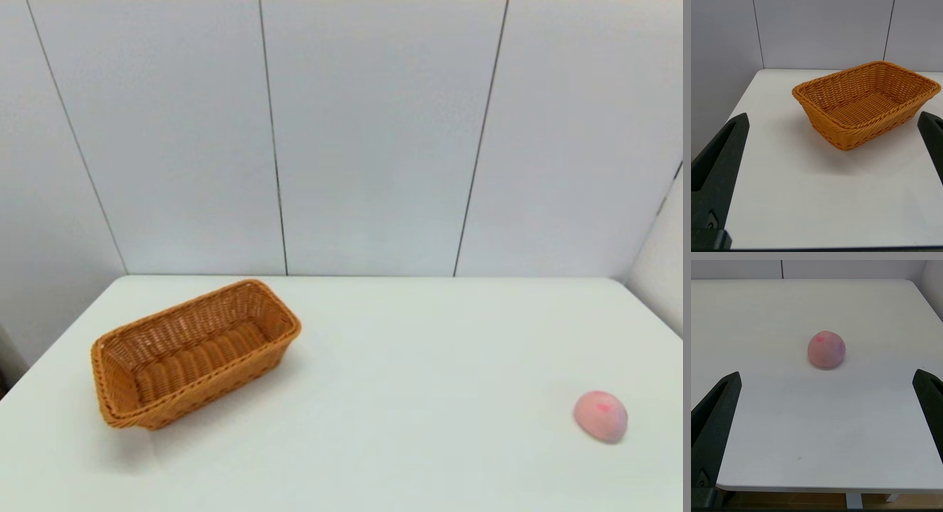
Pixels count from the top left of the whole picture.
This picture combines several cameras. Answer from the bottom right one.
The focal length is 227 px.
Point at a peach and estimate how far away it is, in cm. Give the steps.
Location: (826, 350)
Opposite edges: (808, 344), (844, 356)
Span in the image = √((844 - 808)² + (356 - 344)²) = 38 px
Real span ≈ 6.2 cm
Depth = focal length × real span / span in the image = 227 × 6.2 / 38 = 37.0 cm
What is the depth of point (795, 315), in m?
0.487
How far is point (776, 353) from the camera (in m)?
0.395
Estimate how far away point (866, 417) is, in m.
0.297
